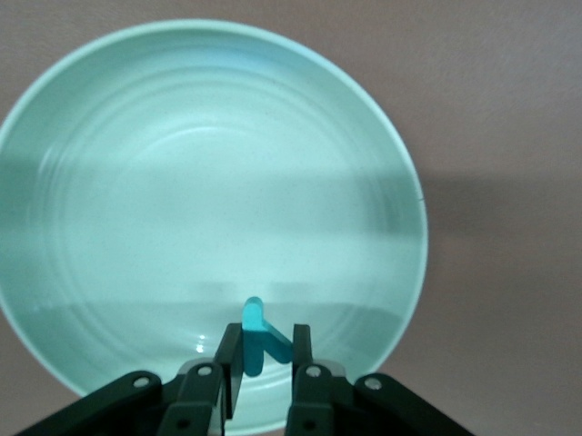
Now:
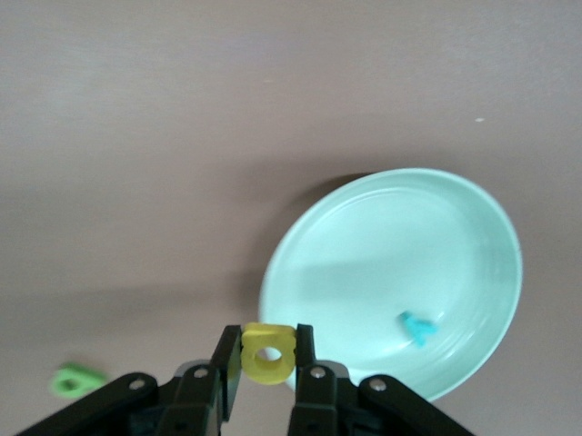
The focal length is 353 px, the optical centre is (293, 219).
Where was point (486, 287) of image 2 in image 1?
[377, 263]
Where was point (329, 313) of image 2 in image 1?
[128, 270]
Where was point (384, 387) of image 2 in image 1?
on the gripper
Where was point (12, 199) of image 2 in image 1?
out of view
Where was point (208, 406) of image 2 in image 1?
on the gripper
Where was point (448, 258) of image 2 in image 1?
[319, 208]
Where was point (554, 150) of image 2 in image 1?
[509, 47]
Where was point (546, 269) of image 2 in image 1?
[488, 251]
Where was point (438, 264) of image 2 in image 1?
[303, 216]
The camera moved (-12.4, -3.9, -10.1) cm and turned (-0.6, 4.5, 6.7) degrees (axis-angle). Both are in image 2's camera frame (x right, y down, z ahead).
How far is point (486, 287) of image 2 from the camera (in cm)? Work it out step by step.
Match in image 1: (377, 263)
Lens distortion: small
Without the rotation = (377, 263) rotated by (0.6, -4.5, -6.7) degrees = (352, 250)
Disparity in x = 352 - 486 = -134 px
Pixels from centre = 352 - 293 = 59 px
Depth = (focal length * move right - pixels from centre * move ahead) / disparity = (353 * (-12.4) - 59 * (-10.1)) / (-134) = (-4377.2 - (-595.9)) / (-134) = -3781.3 / (-134) = 28.2 cm
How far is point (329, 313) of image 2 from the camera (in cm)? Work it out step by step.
Match in image 1: (128, 270)
Lens distortion: small
Without the rotation = (128, 270) rotated by (0.6, -4.5, -6.7) degrees = (101, 290)
Disparity in x = 101 - 329 = -228 px
Pixels from centre = 101 - 293 = -192 px
Depth = (focal length * move right - pixels from centre * move ahead) / disparity = (353 * (-12.4) - (-192) * (-10.1)) / (-228) = (-4377.2 - 1939.2) / (-228) = -6316.4 / (-228) = 27.7 cm
